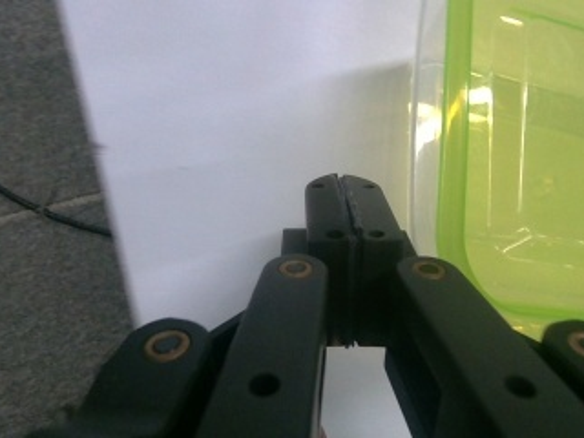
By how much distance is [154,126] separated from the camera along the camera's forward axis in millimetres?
121

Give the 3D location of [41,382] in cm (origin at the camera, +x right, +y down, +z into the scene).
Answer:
(-46.9, 30.6, 76.1)

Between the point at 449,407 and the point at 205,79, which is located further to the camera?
the point at 205,79

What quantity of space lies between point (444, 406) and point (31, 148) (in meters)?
0.942

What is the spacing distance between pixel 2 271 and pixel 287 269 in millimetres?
890

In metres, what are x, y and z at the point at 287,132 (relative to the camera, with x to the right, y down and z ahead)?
(-0.001, -0.028, 0.127)

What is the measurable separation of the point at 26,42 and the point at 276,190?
951 mm

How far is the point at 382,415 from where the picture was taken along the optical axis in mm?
121

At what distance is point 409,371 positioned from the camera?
0.070m

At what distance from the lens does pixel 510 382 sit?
0.164ft

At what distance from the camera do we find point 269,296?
0.226 ft

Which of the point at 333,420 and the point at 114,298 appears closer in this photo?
the point at 333,420

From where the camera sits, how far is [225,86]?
4.94 inches

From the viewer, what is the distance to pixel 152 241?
11.6 centimetres

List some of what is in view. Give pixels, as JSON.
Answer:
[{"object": "green container", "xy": [564, 165]}]

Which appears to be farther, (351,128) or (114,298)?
(114,298)

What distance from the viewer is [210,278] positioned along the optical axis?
0.117 metres

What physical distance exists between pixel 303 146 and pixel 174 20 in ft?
0.185
